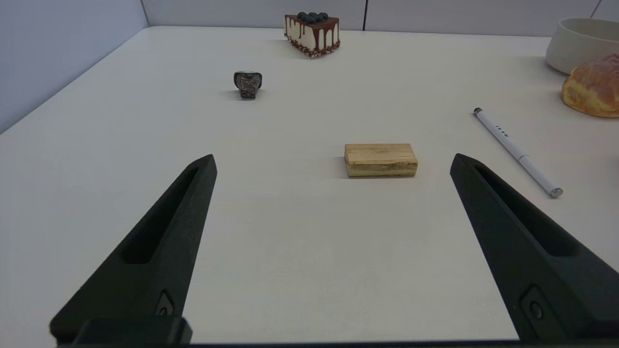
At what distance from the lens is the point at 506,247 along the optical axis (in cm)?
8.8

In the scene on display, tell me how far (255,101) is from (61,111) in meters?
0.22

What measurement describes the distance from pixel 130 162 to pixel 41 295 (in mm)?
128

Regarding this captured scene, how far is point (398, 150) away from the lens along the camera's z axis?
0.28 m

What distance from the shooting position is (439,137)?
1.067 feet

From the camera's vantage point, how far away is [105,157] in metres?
0.29

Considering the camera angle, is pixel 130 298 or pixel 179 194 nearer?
pixel 130 298

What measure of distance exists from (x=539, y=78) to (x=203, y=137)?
0.46m

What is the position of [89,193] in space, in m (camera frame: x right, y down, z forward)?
(-0.186, 0.013, 0.255)

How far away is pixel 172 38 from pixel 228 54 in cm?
13.1

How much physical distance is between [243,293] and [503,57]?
0.54 meters

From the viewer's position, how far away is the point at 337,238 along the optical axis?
0.23 meters

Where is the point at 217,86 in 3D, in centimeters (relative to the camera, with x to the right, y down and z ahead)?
(-12.5, -11.9, 40.3)

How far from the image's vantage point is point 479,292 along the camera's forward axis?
0.20 meters

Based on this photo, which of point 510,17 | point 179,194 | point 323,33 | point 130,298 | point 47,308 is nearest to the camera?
point 130,298

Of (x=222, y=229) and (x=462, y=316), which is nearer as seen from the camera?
(x=462, y=316)

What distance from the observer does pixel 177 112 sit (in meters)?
0.35

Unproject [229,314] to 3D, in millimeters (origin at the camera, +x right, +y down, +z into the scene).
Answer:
(-50, 80, 183)

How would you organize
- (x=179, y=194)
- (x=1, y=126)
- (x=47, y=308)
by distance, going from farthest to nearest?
(x=1, y=126), (x=47, y=308), (x=179, y=194)

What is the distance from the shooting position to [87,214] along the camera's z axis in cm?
23.8

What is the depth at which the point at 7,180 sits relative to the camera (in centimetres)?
26.6

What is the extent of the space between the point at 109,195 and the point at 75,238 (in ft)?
0.14

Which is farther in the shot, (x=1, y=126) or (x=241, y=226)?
(x=1, y=126)
